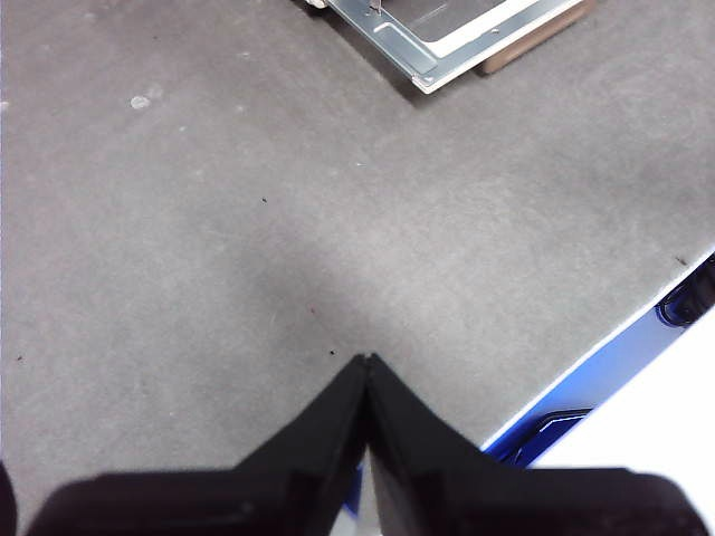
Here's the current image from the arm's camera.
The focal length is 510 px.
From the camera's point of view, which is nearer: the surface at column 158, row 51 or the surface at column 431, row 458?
the surface at column 431, row 458

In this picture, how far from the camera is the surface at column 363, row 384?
approx. 11.0 cm

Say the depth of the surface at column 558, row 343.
approx. 36.0 cm

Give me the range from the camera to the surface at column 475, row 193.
approx. 41.7 cm

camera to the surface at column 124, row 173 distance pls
approx. 44.7 cm

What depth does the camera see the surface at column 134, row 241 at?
approx. 41.7 cm

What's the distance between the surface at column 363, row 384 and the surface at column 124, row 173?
approx. 41.2 cm

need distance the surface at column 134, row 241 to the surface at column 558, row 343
approx. 33.8 cm

